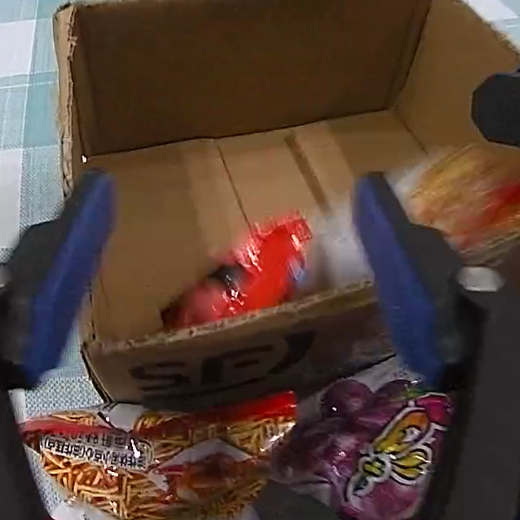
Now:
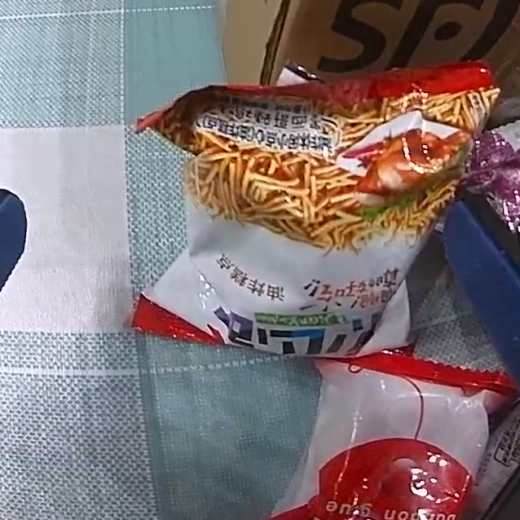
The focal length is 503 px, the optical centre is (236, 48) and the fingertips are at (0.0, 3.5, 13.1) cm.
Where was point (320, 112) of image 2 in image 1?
[136, 437]
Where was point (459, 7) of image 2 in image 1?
[248, 355]
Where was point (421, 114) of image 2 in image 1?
[222, 440]
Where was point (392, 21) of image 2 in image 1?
[186, 370]
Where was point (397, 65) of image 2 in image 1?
[208, 386]
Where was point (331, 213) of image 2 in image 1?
[139, 514]
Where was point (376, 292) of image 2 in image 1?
out of view
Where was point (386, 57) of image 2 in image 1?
[196, 381]
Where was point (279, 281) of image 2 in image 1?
out of view
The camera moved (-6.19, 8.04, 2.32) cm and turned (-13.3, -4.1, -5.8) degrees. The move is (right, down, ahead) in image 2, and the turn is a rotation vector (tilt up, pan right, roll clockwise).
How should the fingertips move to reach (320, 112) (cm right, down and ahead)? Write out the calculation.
Same point in image 1: (136, 437)
Lens distortion: too large to triangulate
Depth ≈ 13.4 cm
Right of the camera = (x - centre x) * depth / focal length = (320 - 236) * 13.4 / 503 = 2.2 cm
Down from the camera = (y - centre y) * depth / focal length = (112 - 48) * 13.4 / 503 = 1.7 cm
From the fingertips = (right, down, depth) - fingertips = (2.2, 1.7, 13.4) - (0.0, 3.5, 13.1) = (2.2, -1.8, 0.3) cm
If I closed now, would that point be between the fingertips? maybe
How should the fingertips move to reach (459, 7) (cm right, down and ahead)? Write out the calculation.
Same point in image 1: (248, 355)
Lens distortion: too large to triangulate
Depth ≈ 14.9 cm
Right of the camera ≈ 7.1 cm
Down from the camera ≈ -1.3 cm
From the fingertips = (right, down, depth) - fingertips = (7.1, -1.3, 14.9) - (0.0, 3.5, 13.1) = (7.1, -4.8, 1.8) cm
If I closed now, would that point be between the fingertips? no
